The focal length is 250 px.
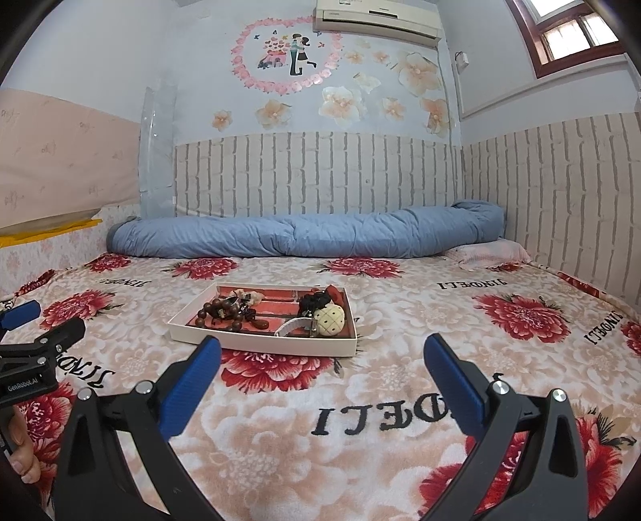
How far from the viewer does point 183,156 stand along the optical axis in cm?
126.9

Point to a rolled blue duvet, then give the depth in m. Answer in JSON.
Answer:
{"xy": [304, 236], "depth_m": 0.996}

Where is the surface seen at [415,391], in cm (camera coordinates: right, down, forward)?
(12.7, 17.3, 28.3)

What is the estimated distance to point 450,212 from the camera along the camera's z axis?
1016mm

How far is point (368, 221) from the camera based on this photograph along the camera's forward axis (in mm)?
1072

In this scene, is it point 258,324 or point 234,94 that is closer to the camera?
point 258,324

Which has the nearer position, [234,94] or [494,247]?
[494,247]

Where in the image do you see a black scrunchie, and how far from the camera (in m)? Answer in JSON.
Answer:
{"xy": [314, 301], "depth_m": 0.487}

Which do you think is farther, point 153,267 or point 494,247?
point 494,247

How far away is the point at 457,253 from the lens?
0.92 m

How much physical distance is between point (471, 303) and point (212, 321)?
2.004 feet

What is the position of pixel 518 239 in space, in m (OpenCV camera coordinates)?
(0.943, -0.113, 0.904)

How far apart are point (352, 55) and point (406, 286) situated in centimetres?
146.5

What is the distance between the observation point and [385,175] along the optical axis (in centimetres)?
136.0

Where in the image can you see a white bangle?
(289,328)

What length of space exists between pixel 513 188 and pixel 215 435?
4.551 feet

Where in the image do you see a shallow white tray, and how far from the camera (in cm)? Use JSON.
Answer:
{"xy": [256, 344], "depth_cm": 37.2}

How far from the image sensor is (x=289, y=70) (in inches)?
45.90

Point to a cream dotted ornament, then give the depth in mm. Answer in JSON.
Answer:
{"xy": [329, 318], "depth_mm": 433}

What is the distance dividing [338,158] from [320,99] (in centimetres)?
38.9

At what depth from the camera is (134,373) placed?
0.27 meters

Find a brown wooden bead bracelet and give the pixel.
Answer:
(220, 313)

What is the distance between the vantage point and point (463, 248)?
0.92m
